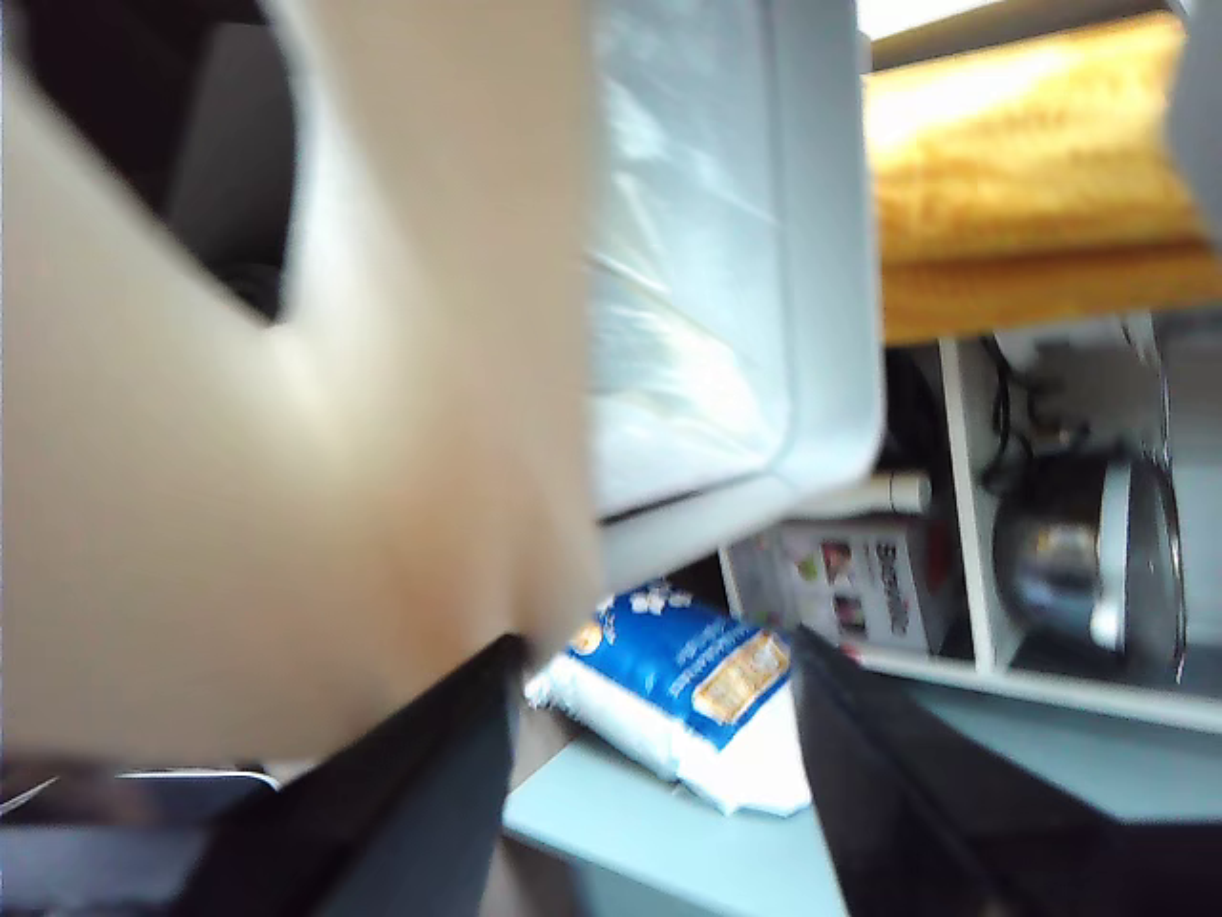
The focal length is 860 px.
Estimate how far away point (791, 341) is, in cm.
28.8
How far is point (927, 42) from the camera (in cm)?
57.7
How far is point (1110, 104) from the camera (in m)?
0.432
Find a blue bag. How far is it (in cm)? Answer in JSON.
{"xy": [669, 698], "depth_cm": 100.6}
